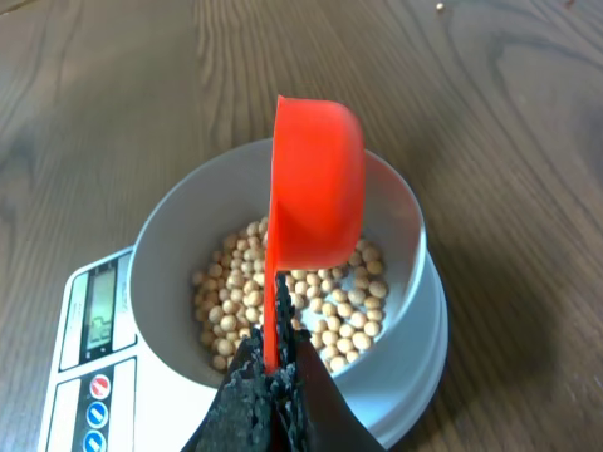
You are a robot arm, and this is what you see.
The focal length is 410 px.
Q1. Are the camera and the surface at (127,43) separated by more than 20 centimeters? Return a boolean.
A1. true

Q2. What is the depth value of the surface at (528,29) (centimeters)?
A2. Approximately 34.0 centimeters.

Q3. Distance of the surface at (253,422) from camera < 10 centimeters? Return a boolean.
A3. true

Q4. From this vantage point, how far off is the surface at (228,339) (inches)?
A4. Its depth is about 7.1 inches.

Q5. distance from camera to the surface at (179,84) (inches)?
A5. Estimated at 16.2 inches.

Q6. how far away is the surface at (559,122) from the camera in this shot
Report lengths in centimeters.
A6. I'd estimate 27.6 centimeters.

